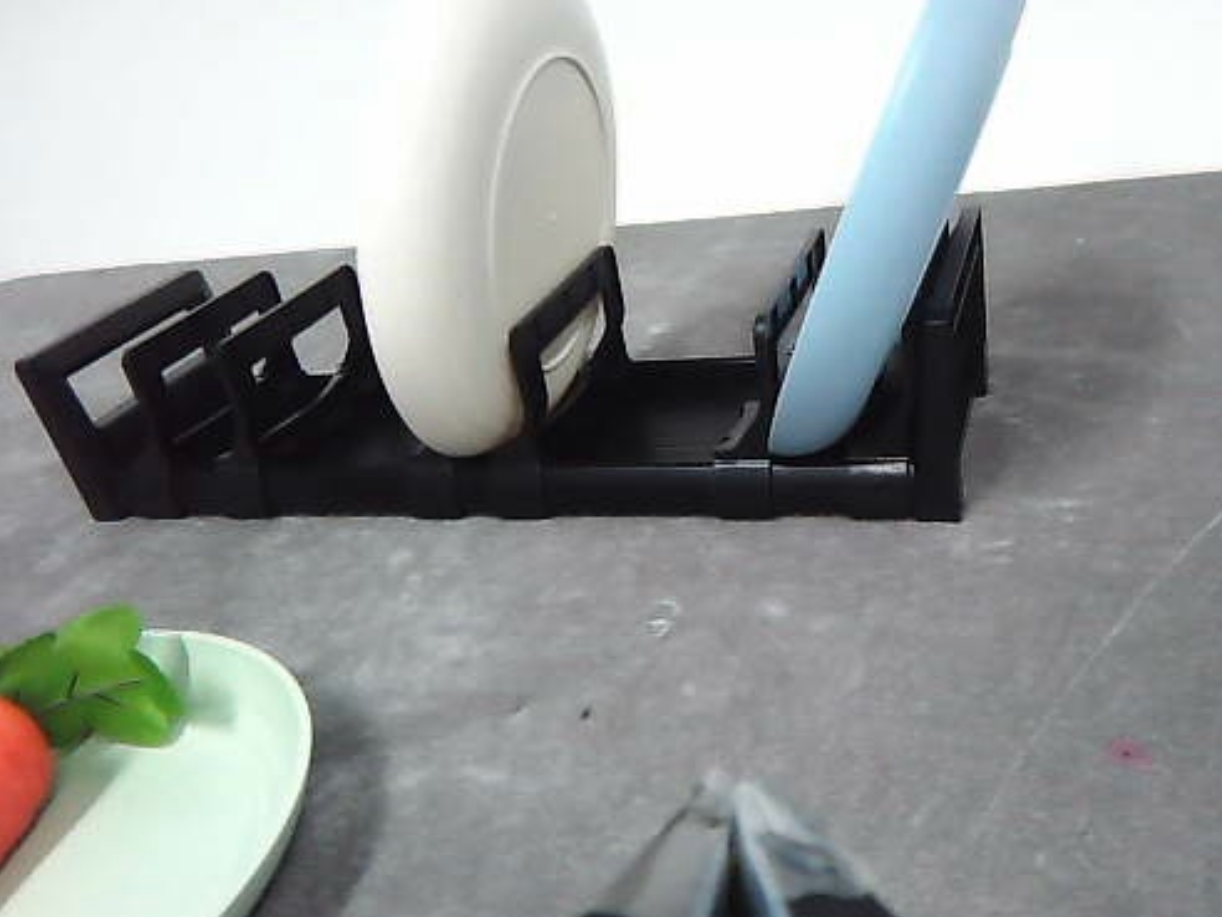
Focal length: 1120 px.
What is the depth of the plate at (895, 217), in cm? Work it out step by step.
True size ~ 2.9 cm
Edges: (848, 207), (938, 243)
Size in the image = sqrt((938 - 848)**2 + (243 - 207)**2) = 97 px
Depth = focal length * true size / size in the image = 1120 * 2.9 / 97 = 33.5 cm
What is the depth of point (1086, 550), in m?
0.376
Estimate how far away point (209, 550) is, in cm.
47.7
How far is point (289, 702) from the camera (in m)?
0.336
